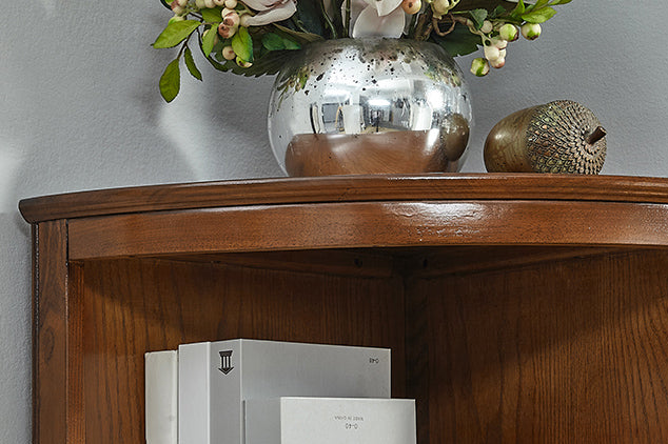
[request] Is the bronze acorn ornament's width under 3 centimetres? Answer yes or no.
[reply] No.
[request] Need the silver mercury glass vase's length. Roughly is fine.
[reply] 16 centimetres.
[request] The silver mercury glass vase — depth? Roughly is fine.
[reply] 151 centimetres.
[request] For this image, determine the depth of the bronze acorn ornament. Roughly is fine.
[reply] 154 centimetres.
